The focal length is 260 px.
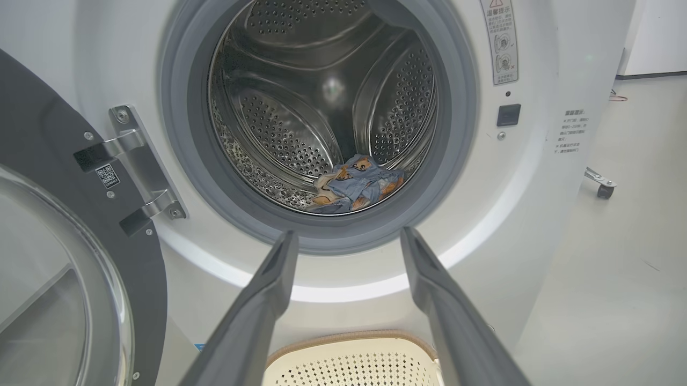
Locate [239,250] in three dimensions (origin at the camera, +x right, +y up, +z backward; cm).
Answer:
(-15.0, -6.6, -38.3)

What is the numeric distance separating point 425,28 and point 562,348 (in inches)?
28.39

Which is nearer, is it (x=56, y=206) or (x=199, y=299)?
(x=56, y=206)

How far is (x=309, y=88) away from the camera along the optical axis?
0.618 m

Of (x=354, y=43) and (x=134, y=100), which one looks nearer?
(x=134, y=100)

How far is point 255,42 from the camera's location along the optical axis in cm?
57.8

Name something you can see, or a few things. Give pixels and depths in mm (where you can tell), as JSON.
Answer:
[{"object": "washing machine door", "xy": [37, 139]}, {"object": "clothes", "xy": [357, 182]}, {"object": "grey gasket", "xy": [188, 161], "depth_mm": 308}, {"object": "perforated steel drum", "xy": [290, 118]}]

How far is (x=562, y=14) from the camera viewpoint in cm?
21.8

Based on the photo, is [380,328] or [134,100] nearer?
[134,100]

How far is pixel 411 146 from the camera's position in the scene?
67.5 cm

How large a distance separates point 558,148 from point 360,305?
13.60 inches

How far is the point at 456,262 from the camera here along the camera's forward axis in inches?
15.44

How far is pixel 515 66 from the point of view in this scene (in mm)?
244

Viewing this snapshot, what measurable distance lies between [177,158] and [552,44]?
40.3cm

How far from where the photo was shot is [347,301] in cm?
43.2

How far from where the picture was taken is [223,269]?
0.390m

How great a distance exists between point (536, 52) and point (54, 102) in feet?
1.400

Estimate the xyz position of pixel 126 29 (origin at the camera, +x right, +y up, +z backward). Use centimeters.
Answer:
(-20.1, 16.4, -23.4)
